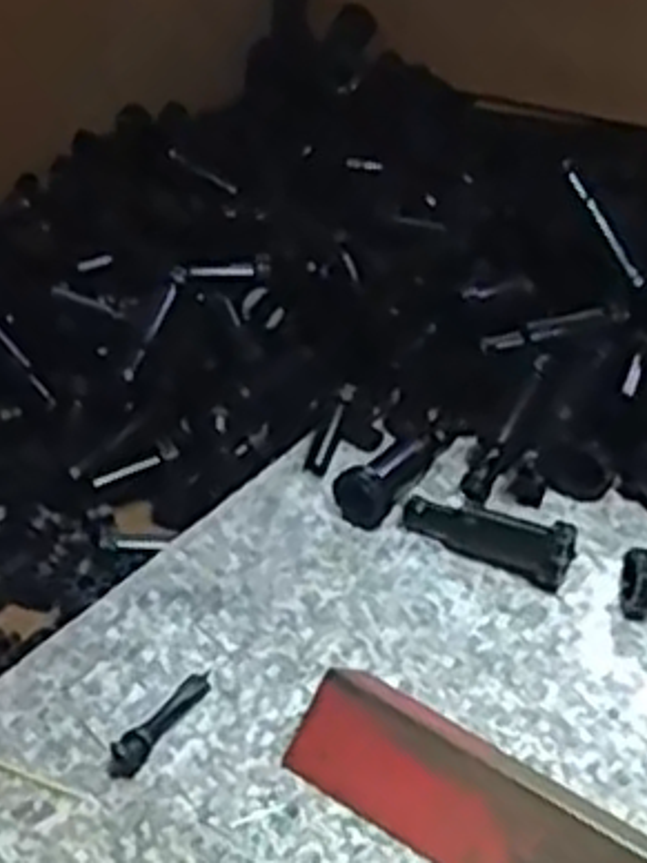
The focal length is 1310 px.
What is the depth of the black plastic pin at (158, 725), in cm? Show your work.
Edge pixels: (203, 672), (110, 777)
Real span ≈ 4.7 cm
Apparent span = √((203 − 110)² + (777 − 672)²) = 140 px
Depth = focal length × real span / apparent span = 1310 × 4.7 / 140 = 44.0 cm
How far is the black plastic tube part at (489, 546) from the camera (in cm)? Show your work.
Edge pixels: (411, 497), (570, 565)
Real span ≈ 6.7 cm
Apparent span = √((570 − 411)² + (565 − 497)²) = 173 px
Depth = focal length × real span / apparent span = 1310 × 6.7 / 173 = 50.7 cm
